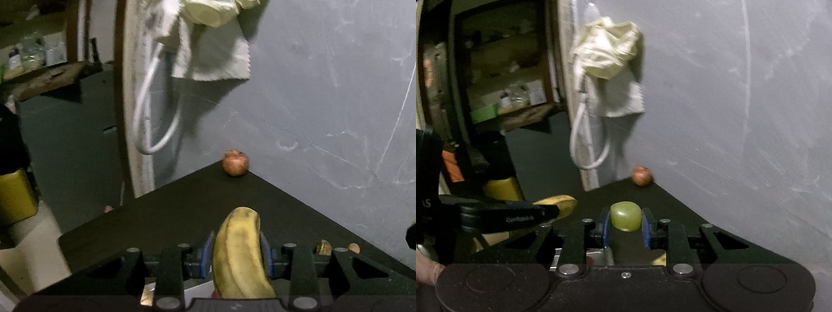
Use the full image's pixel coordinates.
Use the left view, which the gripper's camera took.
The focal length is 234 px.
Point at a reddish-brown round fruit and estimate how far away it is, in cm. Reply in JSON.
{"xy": [235, 163], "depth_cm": 55.3}
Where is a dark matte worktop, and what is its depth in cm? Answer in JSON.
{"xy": [177, 209], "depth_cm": 46.1}
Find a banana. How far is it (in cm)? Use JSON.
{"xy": [239, 253], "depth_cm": 12.0}
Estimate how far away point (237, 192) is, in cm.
53.5
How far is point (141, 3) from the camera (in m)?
0.455
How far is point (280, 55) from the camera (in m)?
0.436
